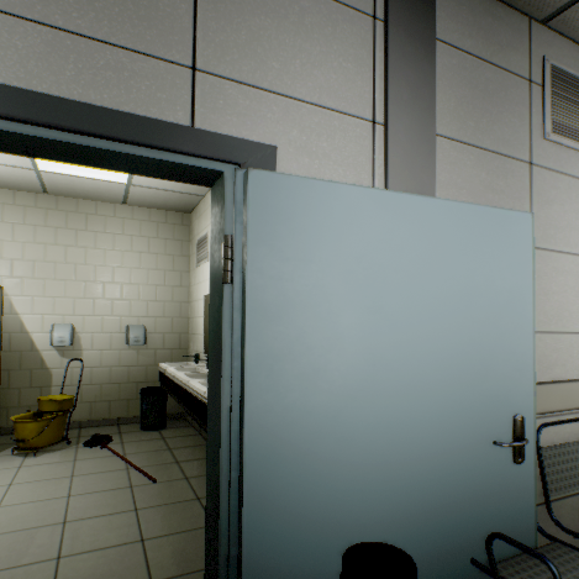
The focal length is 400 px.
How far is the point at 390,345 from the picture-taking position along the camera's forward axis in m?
1.61

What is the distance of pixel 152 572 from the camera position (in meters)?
2.27

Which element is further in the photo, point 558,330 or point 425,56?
point 558,330

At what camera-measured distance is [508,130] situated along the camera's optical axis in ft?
7.44

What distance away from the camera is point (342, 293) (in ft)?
5.08

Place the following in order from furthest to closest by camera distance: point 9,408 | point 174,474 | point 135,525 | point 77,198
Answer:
1. point 77,198
2. point 9,408
3. point 174,474
4. point 135,525

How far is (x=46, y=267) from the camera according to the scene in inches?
219

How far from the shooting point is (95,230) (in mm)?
5870

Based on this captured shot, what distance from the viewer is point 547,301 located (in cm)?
232

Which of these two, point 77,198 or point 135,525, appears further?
point 77,198

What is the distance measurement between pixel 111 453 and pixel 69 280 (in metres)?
2.60

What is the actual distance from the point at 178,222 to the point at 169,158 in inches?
205

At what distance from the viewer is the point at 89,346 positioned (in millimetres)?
5687

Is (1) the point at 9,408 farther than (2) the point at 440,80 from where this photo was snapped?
Yes

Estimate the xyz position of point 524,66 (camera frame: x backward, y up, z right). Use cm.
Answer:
(-237, 128, 135)

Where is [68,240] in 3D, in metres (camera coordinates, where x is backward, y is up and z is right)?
(-5.70, 0.69, -3.16)

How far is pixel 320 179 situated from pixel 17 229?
547cm

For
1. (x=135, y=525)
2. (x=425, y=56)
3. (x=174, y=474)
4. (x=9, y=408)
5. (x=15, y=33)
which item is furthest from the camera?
(x=9, y=408)

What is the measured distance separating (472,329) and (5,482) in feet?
13.9

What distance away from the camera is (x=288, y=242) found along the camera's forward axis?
1.48m

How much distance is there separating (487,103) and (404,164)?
76 centimetres

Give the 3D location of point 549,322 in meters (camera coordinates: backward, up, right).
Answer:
(-2.32, -0.20, 1.53)

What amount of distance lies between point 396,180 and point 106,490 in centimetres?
350
